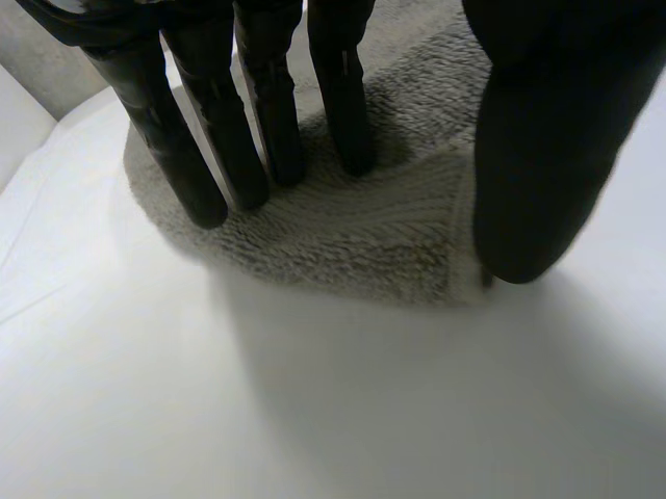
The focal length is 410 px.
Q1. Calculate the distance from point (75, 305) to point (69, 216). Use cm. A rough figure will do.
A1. Point (69, 216) lies at a distance from point (75, 305) of about 12 centimetres.

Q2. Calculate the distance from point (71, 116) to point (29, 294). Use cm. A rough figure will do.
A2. Point (29, 294) lies at a distance from point (71, 116) of about 49 centimetres.

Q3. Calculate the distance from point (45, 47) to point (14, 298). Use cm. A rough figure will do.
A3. Point (14, 298) lies at a distance from point (45, 47) of about 55 centimetres.

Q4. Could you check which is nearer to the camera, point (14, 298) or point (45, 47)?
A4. For point (14, 298) versus point (45, 47), closer to the camera is point (14, 298).

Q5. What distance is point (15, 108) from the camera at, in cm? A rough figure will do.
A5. Seen from the camera, point (15, 108) lies at a depth of 56 centimetres.

